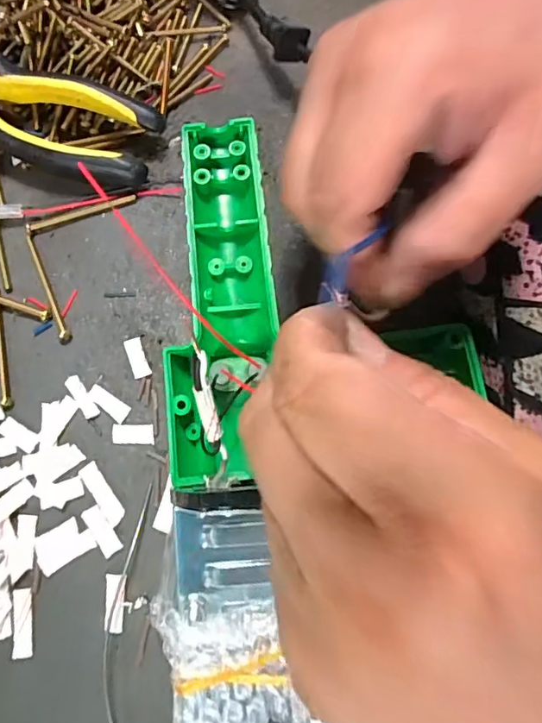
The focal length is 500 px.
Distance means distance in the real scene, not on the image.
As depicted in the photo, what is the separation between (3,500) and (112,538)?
4.7cm

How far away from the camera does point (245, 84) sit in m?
0.244

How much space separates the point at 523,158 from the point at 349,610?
0.383 feet

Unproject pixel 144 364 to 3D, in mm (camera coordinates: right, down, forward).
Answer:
(-58, -4, 219)

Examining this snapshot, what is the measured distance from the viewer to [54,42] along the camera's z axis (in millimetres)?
232

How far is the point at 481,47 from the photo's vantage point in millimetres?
117

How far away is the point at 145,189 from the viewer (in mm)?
228

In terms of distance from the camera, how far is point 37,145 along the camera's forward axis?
208mm

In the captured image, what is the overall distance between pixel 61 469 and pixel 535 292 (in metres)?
0.191

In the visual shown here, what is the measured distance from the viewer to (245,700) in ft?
0.609

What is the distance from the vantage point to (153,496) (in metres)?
0.214

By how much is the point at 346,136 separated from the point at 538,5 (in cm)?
5.8

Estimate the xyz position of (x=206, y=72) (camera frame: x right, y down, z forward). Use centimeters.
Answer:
(-3.6, -16.3, 24.3)

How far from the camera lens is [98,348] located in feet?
0.723

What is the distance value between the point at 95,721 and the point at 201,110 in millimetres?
259

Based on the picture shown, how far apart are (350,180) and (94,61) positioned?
187 mm

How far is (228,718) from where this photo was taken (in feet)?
0.604

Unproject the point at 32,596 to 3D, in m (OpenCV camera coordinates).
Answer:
(-0.094, 0.082, 0.204)
